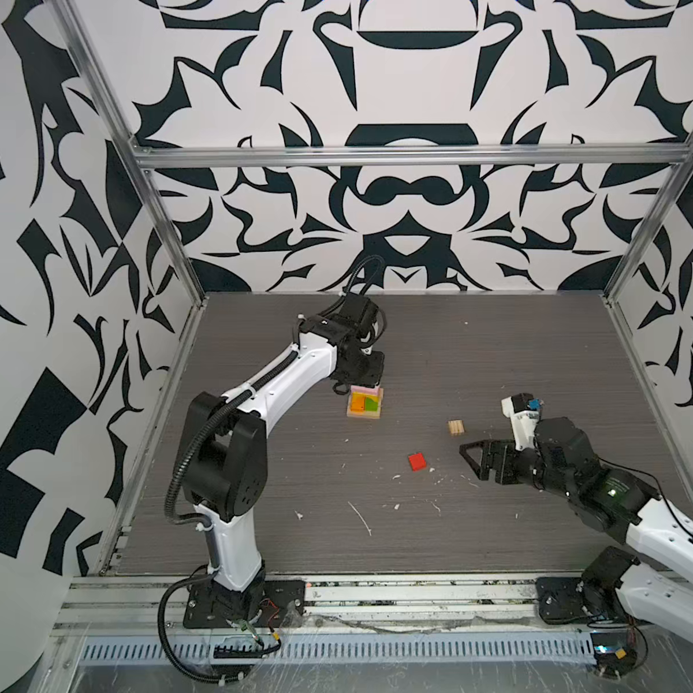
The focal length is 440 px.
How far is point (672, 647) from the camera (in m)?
0.71
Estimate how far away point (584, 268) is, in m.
1.22
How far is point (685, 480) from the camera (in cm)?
92.1
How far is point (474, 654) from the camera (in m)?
0.71
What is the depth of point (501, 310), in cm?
124.7
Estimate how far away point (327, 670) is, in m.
0.70
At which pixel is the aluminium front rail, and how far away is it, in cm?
(371, 620), 74.5 cm
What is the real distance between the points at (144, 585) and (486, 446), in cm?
65.9
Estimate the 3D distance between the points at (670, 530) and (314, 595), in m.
0.57
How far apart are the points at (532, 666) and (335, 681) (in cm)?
31.3
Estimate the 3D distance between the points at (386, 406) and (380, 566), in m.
0.33
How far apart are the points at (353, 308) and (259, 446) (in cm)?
30.4
